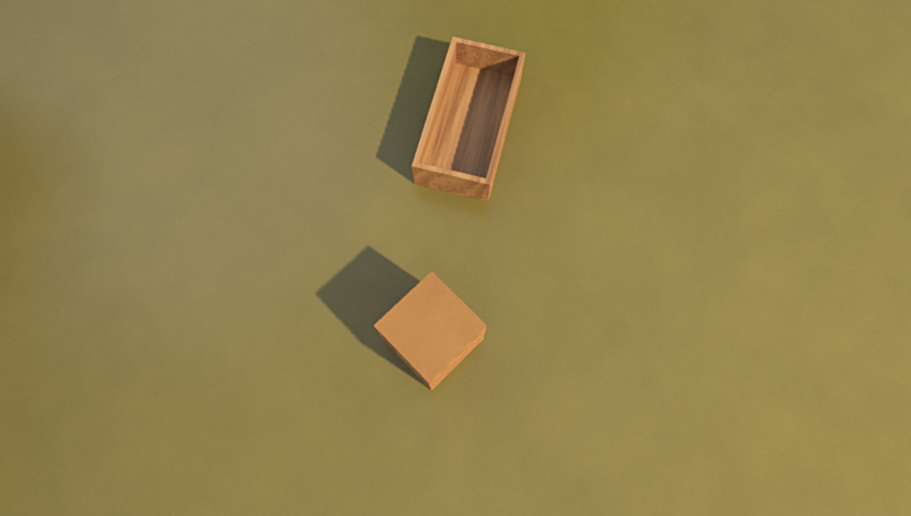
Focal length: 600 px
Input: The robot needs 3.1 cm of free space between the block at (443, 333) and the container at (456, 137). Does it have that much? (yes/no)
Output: Yes
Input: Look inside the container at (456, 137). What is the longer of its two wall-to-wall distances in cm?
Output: 7.8
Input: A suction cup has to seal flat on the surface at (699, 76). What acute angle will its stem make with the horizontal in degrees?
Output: 90
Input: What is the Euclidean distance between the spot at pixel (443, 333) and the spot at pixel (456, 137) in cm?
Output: 12.5
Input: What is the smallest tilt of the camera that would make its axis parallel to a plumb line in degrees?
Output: 18
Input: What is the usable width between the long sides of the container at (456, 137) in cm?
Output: 3.7
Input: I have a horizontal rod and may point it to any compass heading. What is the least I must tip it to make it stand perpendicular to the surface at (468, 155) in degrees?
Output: 90
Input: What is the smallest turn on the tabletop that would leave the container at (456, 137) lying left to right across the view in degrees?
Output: 75
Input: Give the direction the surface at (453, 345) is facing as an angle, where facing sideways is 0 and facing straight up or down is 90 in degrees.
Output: 89
